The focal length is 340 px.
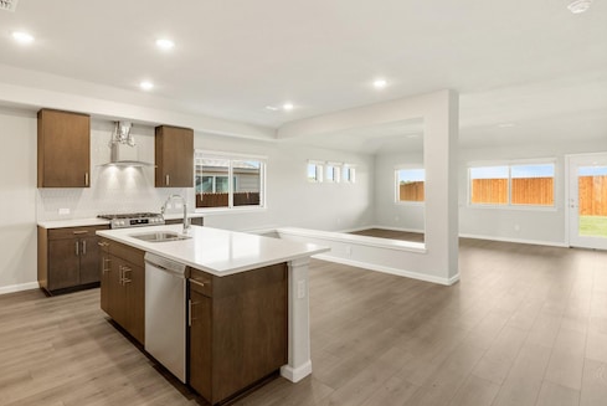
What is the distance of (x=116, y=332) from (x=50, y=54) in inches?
110

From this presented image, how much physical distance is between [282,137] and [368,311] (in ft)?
13.8

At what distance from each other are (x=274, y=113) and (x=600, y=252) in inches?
272

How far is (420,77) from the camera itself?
4.08 m

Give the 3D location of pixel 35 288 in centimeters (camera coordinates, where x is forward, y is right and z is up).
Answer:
(411, -345, -110)

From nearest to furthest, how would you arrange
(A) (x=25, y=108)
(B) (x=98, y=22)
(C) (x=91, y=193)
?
(B) (x=98, y=22), (A) (x=25, y=108), (C) (x=91, y=193)

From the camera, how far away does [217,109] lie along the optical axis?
17.8 ft

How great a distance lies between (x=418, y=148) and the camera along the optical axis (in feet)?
31.4

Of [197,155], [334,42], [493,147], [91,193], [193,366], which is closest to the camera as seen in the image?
[193,366]

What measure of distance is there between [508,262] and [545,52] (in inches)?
157

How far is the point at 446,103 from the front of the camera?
4.53 m

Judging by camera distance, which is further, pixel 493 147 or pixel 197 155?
pixel 493 147

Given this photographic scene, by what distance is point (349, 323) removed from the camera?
11.2ft

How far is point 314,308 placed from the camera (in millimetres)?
3780

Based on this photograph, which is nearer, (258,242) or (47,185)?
(258,242)

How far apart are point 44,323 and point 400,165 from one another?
9.14 metres

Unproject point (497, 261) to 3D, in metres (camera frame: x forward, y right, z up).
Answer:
(6.36, 3.36, -1.00)

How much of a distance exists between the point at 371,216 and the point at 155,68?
8278mm

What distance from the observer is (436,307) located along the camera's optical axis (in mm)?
3936

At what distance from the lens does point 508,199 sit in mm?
8533

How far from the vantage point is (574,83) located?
438cm

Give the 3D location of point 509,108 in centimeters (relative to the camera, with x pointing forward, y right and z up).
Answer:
(559, 321, 150)
